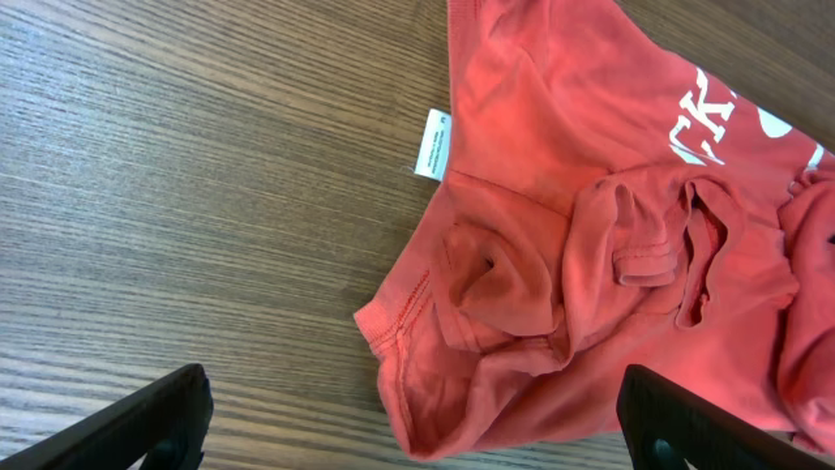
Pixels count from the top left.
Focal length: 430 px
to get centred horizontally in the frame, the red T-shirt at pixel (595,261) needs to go left.
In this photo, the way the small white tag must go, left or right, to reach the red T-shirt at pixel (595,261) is right.
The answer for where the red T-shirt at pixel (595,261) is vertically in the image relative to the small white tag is down.
